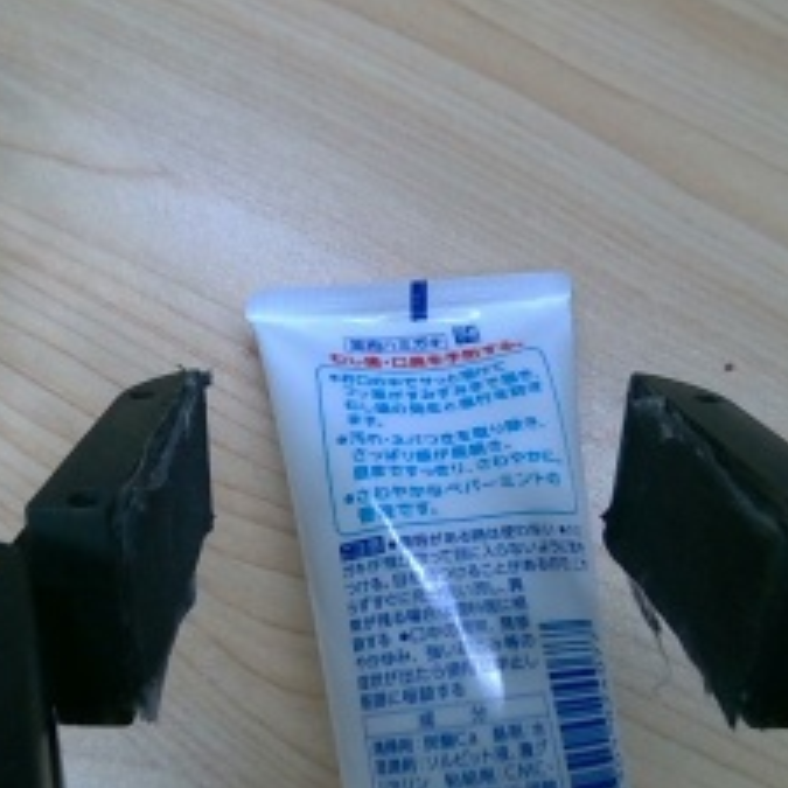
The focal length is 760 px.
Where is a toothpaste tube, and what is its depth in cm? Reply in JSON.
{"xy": [418, 369], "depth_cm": 13.8}
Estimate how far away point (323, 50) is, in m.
0.17
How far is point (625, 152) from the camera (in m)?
0.16
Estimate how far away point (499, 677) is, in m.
0.11
